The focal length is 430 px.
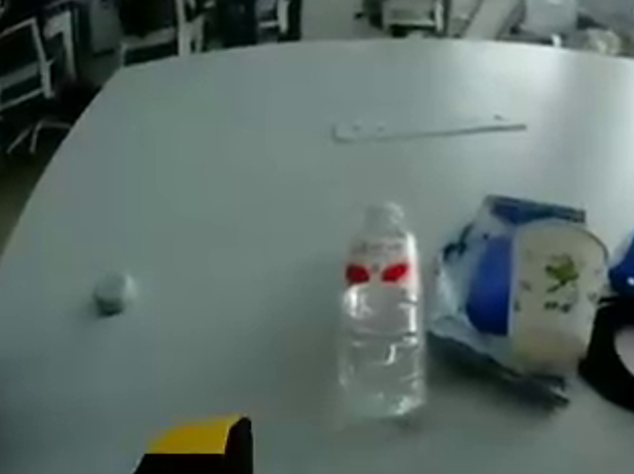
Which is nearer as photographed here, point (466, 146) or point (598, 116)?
point (466, 146)

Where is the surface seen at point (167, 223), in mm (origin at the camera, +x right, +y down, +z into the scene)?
(-157, -13, 422)

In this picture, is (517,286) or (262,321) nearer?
(517,286)

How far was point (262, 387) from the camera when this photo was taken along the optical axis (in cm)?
27.0

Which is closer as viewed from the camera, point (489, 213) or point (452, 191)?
point (489, 213)

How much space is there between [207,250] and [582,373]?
0.324 meters

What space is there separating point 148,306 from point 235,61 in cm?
70.1

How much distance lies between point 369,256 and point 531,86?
2.277 feet

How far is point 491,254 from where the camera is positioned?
0.341 m

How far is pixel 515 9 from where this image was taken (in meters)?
1.628

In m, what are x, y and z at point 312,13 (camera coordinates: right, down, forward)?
(-0.149, -1.624, 2.914)

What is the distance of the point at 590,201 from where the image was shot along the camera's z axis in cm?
41.6

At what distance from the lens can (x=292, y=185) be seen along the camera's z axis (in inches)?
18.24

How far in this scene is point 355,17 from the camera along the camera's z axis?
3.043m

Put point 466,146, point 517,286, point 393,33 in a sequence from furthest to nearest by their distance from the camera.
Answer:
point 393,33 → point 466,146 → point 517,286

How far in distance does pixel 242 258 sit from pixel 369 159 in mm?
213

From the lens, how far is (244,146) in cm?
54.5

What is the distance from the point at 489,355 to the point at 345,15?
10.723 feet

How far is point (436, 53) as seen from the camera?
36.55 inches

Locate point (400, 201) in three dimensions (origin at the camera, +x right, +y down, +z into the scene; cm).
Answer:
(8.4, -3.6, 43.0)

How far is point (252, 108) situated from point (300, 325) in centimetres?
43.7

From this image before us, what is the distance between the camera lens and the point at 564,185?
44.5 cm

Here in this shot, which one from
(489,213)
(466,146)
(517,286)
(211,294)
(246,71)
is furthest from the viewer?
(246,71)
